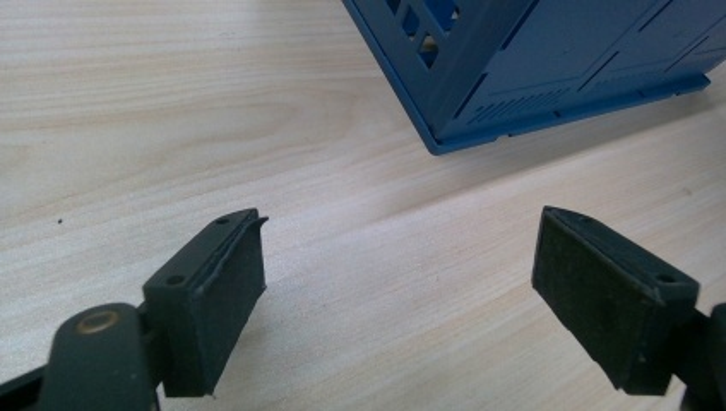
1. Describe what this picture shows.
Two black gripper fingers are held apart over a pale wood-grain surface, with part of a blue plastic crate or basket at the top right.
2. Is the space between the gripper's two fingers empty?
Yes, it's empty.
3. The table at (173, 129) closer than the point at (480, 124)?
Yes
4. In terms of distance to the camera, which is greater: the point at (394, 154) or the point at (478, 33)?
Comparing the point at (394, 154) with the point at (478, 33), the object at greater depth is the point at (394, 154).
